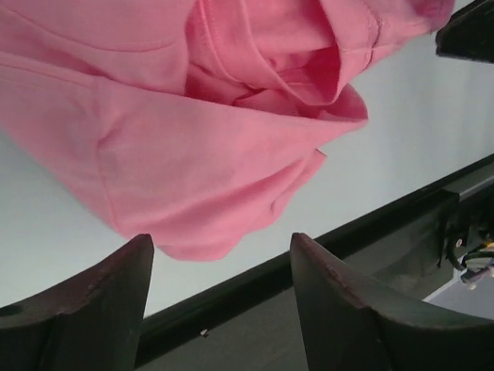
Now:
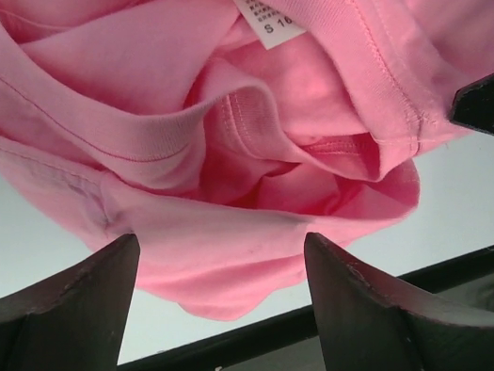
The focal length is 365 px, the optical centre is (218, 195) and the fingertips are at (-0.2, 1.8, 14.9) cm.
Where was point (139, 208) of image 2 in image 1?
[132, 114]
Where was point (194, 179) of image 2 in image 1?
[181, 84]
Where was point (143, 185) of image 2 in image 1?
[138, 82]
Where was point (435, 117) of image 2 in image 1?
[391, 20]
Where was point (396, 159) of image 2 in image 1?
[350, 74]
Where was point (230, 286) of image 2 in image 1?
[213, 219]
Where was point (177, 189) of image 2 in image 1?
[169, 88]
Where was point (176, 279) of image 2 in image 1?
[165, 212]
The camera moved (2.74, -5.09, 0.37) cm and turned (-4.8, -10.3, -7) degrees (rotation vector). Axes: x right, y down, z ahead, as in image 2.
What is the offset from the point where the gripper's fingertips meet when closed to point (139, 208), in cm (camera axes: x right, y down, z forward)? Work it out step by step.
Match in image 1: (132, 114)
Lens distortion: small
Without the rotation = (132, 114) rotated by (4.8, 10.3, 7) degrees = (210, 78)
Disparity in y = 78 - 208 = -130 px
Pixels from centre = 78 - 195 = -117 px
Depth = (focal length * move down - pixels from centre * move ahead) / disparity = (365 * (-5.09) - (-117) * 0.37) / (-130) = (-1857.85 - (-43.29)) / (-130) = -1814.56 / (-130) = 14.0 cm
Right of the camera = (x - centre x) * depth / focal length = (139 - 218) * 14.0 / 365 = -3.0 cm
Down from the camera = (y - centre y) * depth / focal length = (208 - 195) * 14.0 / 365 = 0.5 cm
From the fingertips = (right, down, depth) - fingertips = (-3.0, 0.5, 14.0) - (-0.2, 1.8, 14.9) = (-2.8, -1.3, -0.9) cm
Between the fingers? maybe
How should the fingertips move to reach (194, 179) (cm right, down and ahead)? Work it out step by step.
Match in image 1: (181, 84)
Lens distortion: small
Without the rotation = (181, 84) rotated by (4.8, 10.3, 7) degrees = (263, 50)
Disparity in y = 50 - 179 = -129 px
Pixels from centre = 50 - 195 = -145 px
Depth = (focal length * move down - pixels from centre * move ahead) / disparity = (365 * (-5.09) - (-145) * 0.37) / (-129) = (-1857.85 - (-53.65)) / (-129) = -1804.2 / (-129) = 14.0 cm
Right of the camera = (x - centre x) * depth / focal length = (194 - 218) * 14.0 / 365 = -0.9 cm
Down from the camera = (y - centre y) * depth / focal length = (179 - 195) * 14.0 / 365 = -0.6 cm
From the fingertips = (right, down, depth) - fingertips = (-0.9, -0.6, 14.0) - (-0.2, 1.8, 14.9) = (-0.7, -2.4, -0.9) cm
Between the fingers? no
